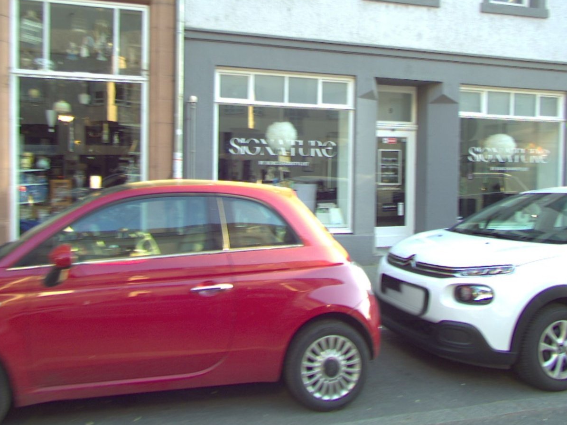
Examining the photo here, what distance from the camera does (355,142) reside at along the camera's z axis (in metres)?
7.93

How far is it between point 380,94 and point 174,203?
255 inches

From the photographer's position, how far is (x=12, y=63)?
6.17 metres

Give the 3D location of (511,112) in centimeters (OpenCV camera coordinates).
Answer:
(411, -177, 898)

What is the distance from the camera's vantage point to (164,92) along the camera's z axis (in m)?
6.74

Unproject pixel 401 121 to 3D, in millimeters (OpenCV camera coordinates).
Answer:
(2097, -1593, 8717)

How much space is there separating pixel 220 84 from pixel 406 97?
3611 mm

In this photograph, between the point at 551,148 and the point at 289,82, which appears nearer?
the point at 289,82

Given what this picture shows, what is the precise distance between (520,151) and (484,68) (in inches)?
118

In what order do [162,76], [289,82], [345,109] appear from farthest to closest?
[345,109] → [289,82] → [162,76]

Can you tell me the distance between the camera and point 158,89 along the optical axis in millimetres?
6706

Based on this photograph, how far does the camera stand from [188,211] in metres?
3.06

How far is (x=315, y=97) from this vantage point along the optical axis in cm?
770

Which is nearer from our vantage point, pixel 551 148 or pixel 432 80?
pixel 432 80

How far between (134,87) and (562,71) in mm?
7794

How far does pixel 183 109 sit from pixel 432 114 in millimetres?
4411

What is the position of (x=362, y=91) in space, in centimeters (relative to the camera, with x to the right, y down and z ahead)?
(127, -190, 780)

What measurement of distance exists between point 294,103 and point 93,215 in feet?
16.9

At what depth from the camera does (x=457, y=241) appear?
167 inches

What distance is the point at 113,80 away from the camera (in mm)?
6677

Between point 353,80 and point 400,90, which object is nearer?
point 353,80

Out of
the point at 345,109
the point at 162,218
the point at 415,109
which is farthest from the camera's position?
the point at 415,109

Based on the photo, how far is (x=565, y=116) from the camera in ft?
30.9
